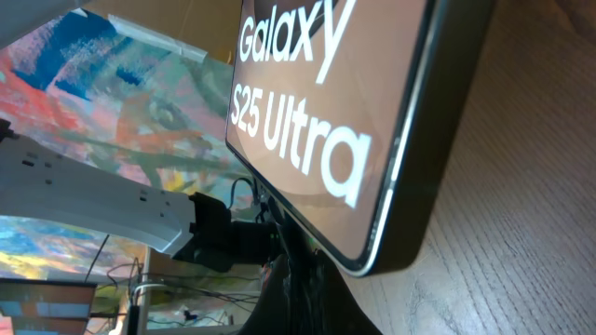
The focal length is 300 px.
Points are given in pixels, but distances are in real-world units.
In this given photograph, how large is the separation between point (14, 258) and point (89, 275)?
12.99 inches

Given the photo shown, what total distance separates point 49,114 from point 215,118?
47.0 cm

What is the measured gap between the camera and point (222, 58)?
82.6cm

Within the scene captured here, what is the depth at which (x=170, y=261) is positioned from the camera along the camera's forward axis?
1.465 m

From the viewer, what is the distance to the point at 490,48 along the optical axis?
26.5 cm

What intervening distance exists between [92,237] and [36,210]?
1379 millimetres

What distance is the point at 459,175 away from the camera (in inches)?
10.52

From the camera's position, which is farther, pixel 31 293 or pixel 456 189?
pixel 31 293

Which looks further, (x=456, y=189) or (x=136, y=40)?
(x=136, y=40)

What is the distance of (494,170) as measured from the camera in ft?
0.797

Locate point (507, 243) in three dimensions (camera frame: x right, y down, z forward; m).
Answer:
(0.160, 0.058, 0.225)

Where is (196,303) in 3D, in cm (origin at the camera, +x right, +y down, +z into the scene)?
(-75.6, 106.0, 231.0)

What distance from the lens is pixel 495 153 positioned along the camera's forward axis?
9.64 inches

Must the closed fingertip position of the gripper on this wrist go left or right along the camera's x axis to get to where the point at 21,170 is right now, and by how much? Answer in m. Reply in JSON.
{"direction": "left", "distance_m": 0.243}

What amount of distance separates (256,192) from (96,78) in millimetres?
617

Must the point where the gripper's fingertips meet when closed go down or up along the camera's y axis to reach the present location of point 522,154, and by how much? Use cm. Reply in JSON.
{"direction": "up", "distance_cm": 4.4}

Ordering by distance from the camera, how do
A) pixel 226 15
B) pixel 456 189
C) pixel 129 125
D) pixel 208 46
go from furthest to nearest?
pixel 129 125, pixel 208 46, pixel 226 15, pixel 456 189

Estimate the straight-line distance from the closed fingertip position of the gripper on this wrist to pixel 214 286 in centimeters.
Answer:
170.1

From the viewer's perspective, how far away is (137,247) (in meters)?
1.547

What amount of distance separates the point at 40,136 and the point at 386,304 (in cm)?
109.6

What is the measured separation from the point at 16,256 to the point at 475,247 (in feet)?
6.306

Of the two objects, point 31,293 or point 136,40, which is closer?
point 136,40

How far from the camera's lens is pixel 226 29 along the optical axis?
0.759 m

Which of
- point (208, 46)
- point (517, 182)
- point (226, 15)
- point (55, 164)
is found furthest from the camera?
point (208, 46)

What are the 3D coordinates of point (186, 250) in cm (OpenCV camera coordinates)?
(-13.4, 10.5, 37.3)

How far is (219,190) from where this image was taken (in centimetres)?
130.4

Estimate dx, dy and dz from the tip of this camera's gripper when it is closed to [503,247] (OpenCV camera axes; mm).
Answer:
(158, 27, 133)
